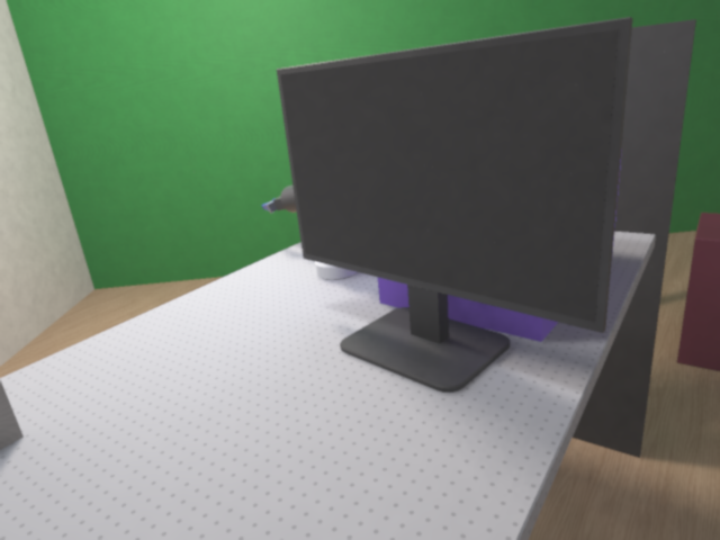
**Depth of the spot at (x=590, y=492) minus depth of the spot at (x=452, y=57)? Give it in inches. Tell me briefly.**
Roughly 35.8 inches.

**Does the camera see the monitor near (x=464, y=185) from a shorter distance than the spot at (x=368, y=277)?**
yes

**Does the spot at (x=402, y=297) fall at a range of less than 70 inches from the camera?**
yes

**Is the spot at (x=317, y=273) nearer to the point the photo was taken from than the spot at (x=421, y=178)?**
no

**I'd like the distance from the camera to the spot at (x=358, y=408). Give it in inches. Tell me briefly.**
Somewhere near 24.9 inches.

